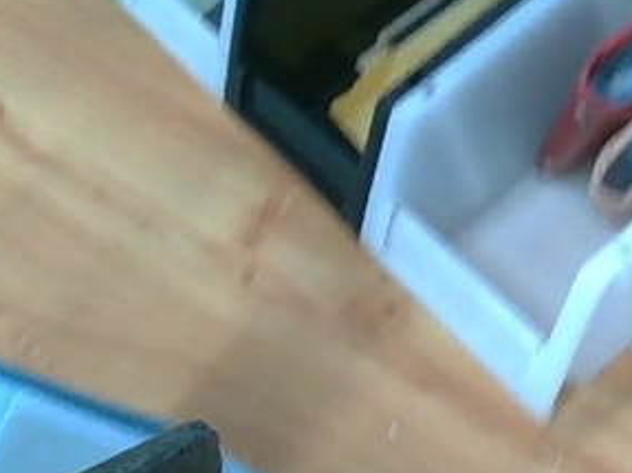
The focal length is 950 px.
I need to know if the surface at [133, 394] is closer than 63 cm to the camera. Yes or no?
yes
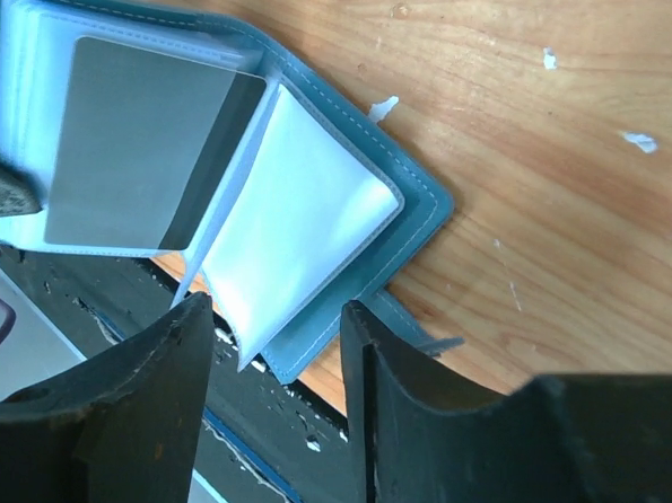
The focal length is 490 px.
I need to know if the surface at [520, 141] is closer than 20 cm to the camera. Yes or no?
yes
